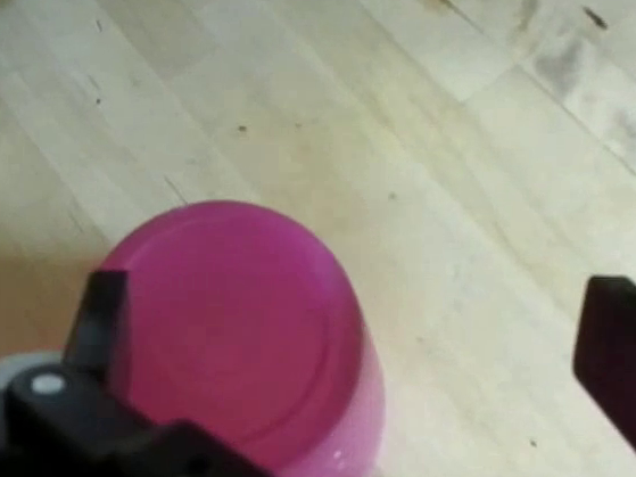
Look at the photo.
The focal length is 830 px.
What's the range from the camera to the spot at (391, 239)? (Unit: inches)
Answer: Roughly 10.3 inches.
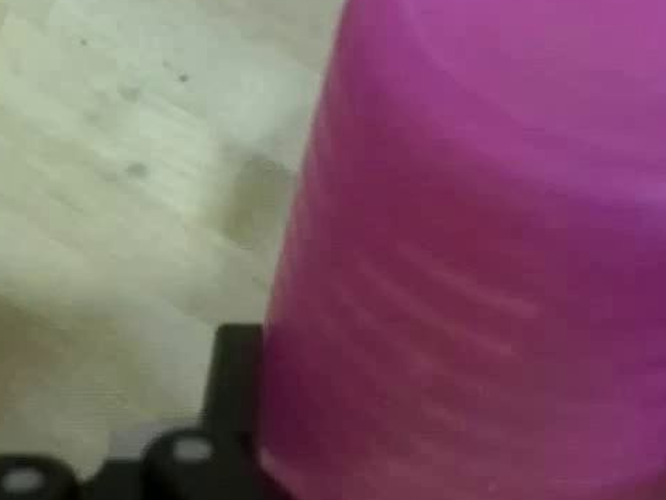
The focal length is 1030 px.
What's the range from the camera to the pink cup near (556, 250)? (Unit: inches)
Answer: Roughly 4.5 inches.
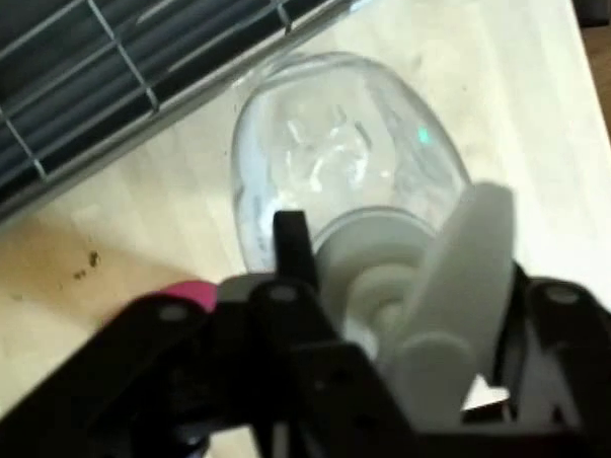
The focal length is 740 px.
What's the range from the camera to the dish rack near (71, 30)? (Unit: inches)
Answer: Roughly 16.6 inches.
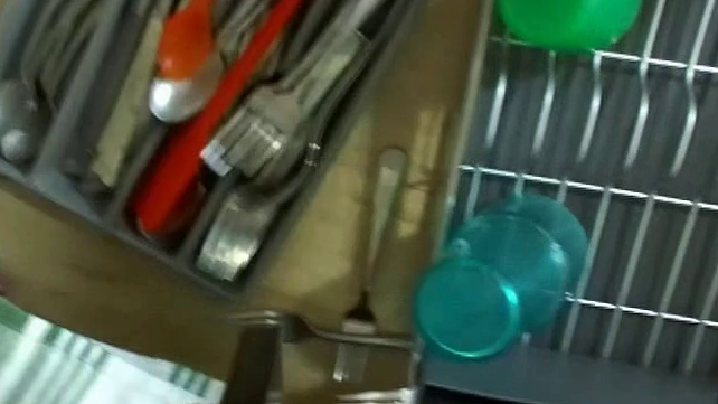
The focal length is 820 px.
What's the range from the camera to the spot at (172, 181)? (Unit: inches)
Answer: Roughly 23.9 inches.
